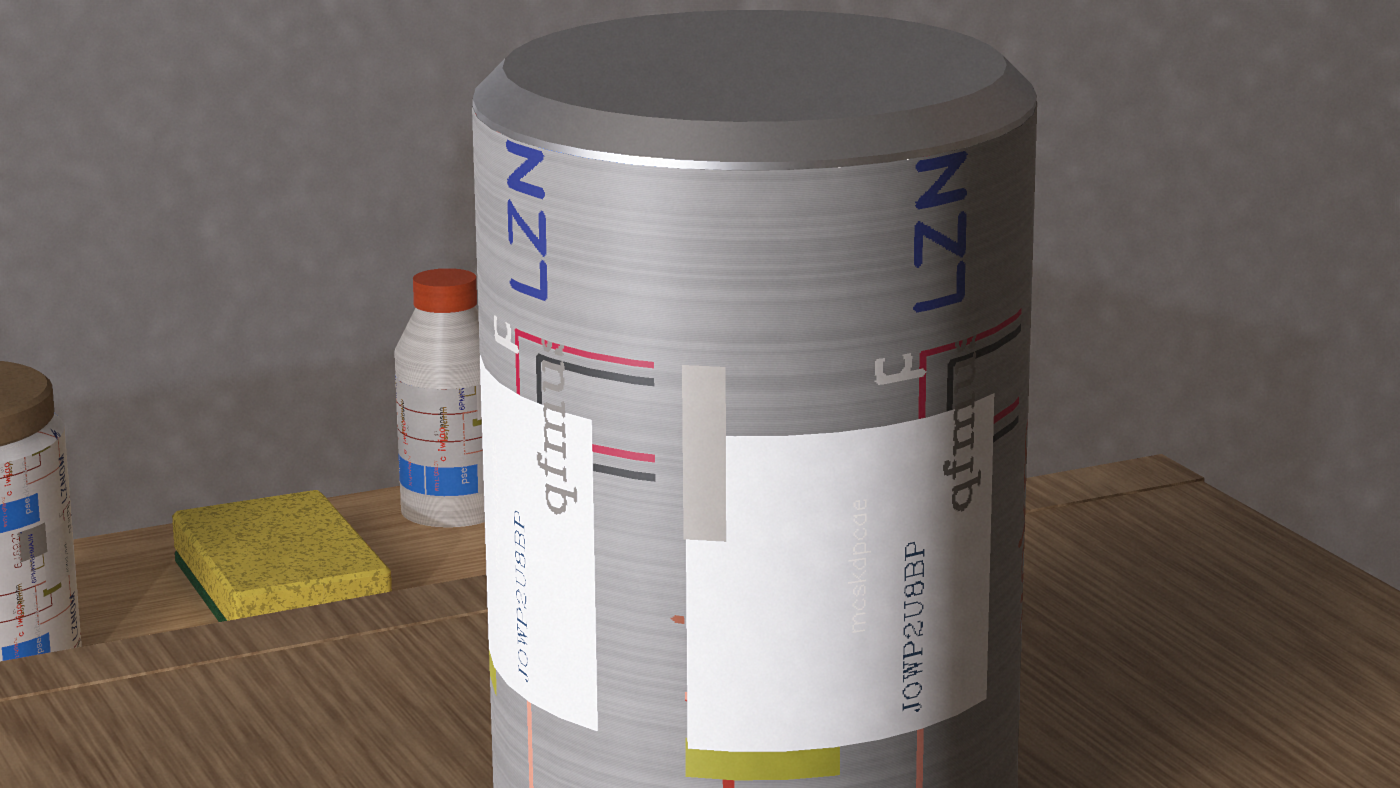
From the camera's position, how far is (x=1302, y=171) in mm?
3154

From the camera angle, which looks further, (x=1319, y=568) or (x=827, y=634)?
(x=1319, y=568)

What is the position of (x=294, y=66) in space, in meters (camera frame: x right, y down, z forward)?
(-0.350, -0.282, 2.657)

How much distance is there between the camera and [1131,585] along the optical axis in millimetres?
521

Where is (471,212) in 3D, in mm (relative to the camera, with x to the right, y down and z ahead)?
(-205, -163, 2769)

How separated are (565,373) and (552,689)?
4.5cm

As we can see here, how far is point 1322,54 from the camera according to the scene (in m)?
3.122

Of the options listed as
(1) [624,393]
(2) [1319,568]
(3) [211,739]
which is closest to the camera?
(1) [624,393]

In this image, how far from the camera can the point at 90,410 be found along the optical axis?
2.669 metres

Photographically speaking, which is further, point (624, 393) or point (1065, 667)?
point (1065, 667)

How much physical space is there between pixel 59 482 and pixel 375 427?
1510mm

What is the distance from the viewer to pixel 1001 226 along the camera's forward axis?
390mm

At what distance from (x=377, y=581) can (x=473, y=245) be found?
144.3 cm

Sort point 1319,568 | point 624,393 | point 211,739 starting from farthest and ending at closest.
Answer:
point 1319,568 → point 211,739 → point 624,393

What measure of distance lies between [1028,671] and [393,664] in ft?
0.331

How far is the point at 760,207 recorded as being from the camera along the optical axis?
14.66 inches

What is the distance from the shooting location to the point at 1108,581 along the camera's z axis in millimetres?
522

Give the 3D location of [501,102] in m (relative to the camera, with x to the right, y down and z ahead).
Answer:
(-0.025, -0.037, 0.392)

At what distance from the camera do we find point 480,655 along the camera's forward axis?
0.495 metres

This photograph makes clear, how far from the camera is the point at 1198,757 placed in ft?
1.501

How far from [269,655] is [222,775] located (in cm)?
4.4

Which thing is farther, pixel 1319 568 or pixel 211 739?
pixel 1319 568

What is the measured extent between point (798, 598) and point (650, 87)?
0.067m
